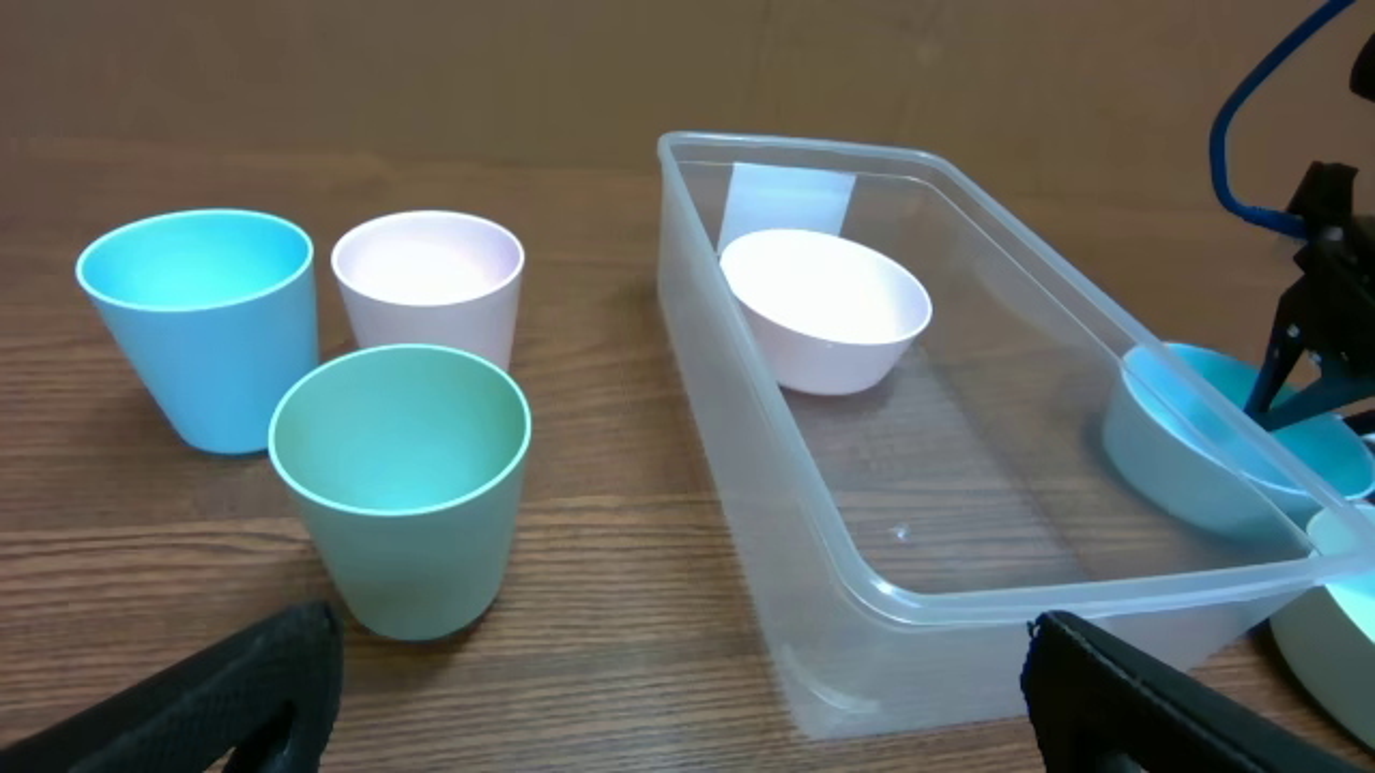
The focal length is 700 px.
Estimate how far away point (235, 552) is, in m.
0.26
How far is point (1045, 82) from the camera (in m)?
0.62
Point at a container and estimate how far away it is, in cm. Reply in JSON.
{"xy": [933, 512], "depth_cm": 33.7}
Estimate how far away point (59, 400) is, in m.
0.31
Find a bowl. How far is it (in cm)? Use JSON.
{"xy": [832, 301], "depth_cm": 43.6}
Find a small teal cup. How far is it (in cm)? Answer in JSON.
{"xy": [198, 280], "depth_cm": 29.5}
